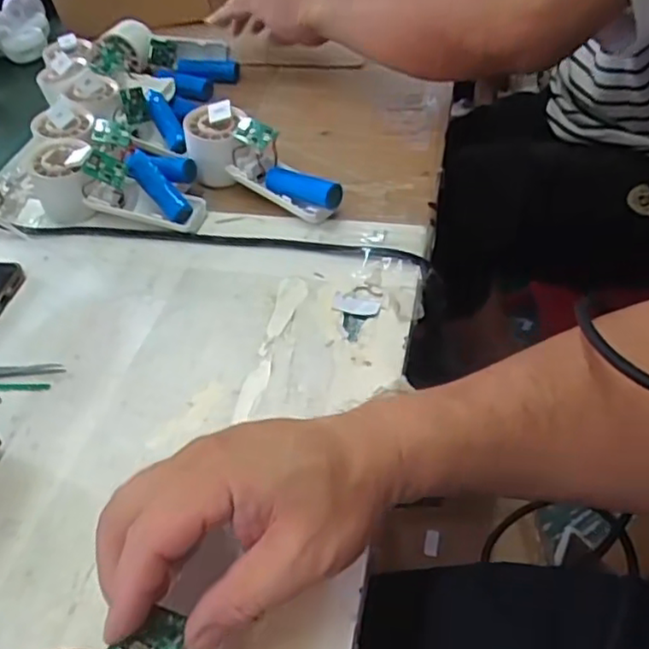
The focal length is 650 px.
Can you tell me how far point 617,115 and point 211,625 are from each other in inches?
28.23

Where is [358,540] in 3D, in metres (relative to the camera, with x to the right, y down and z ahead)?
(0.014, 0.093, 0.281)

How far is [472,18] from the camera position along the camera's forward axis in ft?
1.76

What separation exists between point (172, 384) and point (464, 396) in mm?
202

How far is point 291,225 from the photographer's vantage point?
540 mm

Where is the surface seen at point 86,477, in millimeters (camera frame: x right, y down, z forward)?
(-145, 93, 382)

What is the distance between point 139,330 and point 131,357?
1.13 inches

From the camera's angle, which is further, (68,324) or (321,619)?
(68,324)

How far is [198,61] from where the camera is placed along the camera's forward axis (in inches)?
29.28

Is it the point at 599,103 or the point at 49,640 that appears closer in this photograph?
the point at 49,640

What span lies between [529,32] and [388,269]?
0.21m

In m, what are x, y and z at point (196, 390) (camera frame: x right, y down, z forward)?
(-0.086, 0.044, 0.426)

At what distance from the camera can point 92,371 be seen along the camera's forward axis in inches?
17.53

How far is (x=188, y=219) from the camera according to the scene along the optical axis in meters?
0.54

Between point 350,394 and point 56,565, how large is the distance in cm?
20.0

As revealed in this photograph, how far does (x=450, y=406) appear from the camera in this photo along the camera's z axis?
12.50 inches

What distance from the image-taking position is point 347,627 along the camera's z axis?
1.036ft

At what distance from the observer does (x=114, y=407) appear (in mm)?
418

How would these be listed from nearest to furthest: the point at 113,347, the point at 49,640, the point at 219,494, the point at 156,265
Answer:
the point at 219,494 < the point at 49,640 < the point at 113,347 < the point at 156,265

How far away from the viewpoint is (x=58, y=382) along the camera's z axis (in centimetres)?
43.9

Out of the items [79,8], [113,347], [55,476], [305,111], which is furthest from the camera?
[79,8]

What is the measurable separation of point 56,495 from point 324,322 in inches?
8.29

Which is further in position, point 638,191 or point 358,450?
point 638,191
